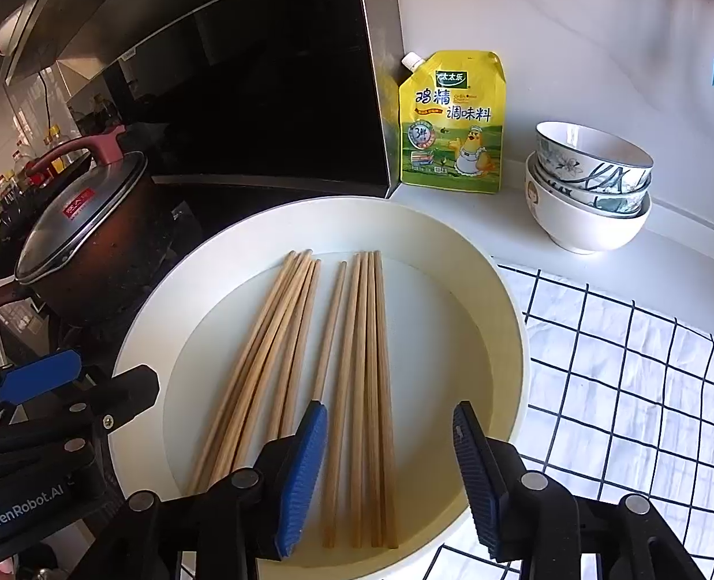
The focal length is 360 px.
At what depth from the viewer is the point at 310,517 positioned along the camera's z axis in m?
0.186

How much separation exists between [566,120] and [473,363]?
0.988ft

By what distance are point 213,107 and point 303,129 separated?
166 millimetres

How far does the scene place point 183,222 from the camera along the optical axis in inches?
15.14

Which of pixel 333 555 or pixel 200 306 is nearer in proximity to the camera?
pixel 333 555

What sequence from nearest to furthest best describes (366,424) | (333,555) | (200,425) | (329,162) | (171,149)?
(333,555), (366,424), (200,425), (329,162), (171,149)

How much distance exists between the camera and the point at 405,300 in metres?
0.284

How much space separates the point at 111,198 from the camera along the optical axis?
0.827 feet

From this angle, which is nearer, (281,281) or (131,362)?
(131,362)

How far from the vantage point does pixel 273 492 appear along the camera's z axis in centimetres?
7.1

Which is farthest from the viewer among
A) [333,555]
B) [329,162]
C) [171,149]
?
[171,149]

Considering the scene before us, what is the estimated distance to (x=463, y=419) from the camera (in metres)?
0.097

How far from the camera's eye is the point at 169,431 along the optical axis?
0.790ft

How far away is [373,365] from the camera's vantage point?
0.248 metres

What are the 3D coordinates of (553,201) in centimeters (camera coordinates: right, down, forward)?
(17.1, -8.3, 27.3)

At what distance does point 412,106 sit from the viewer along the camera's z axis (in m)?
0.384

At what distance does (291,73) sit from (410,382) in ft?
1.186

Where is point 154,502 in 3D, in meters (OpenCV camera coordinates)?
(-0.049, 0.047, 0.061)

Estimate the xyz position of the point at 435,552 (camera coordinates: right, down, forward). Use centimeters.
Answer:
(4.7, 16.6, 17.6)

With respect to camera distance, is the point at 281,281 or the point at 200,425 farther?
the point at 281,281

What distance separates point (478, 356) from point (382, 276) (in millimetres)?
108

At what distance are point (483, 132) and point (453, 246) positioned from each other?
201mm
